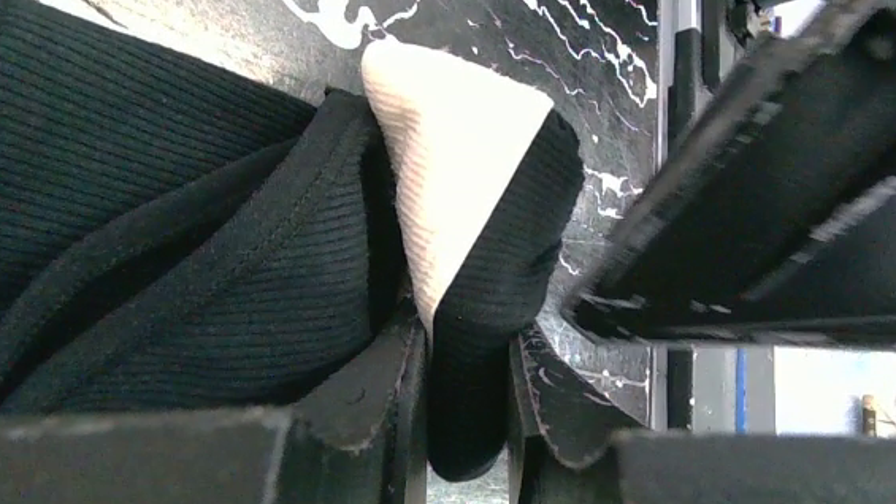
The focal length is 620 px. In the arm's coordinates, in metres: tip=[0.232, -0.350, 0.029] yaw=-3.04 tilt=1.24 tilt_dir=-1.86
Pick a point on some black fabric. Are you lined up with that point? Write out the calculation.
Black fabric: at (493, 298)
Going straight down, the gripper lands at: (471, 320)
Gap right in the image ≈ -0.020 m, ignoring height (the point only appears right of the landing spot because of the viewpoint)
Gap up in the image ≈ 0.002 m
Image right, in the arm's axes = (cos(yaw), sin(yaw)) = (cos(-3.04), sin(-3.04)) = (-0.995, -0.101)
Image up, in the arm's axes = (-sin(yaw), cos(yaw)) = (0.101, -0.995)
Move = gap right × image right + gap up × image up = -0.020 × (-0.995, -0.101) + 0.002 × (0.101, -0.995) = (0.020, 0.000) m
Target = tip + move = (0.232, -0.350) + (0.020, 0.000) = (0.252, -0.350) m
Length of the move = √(0.020² + 0.000²) = 0.02000 m
Lined up (within 0.02 m)? 0.02000 ≥ 0.02, so no
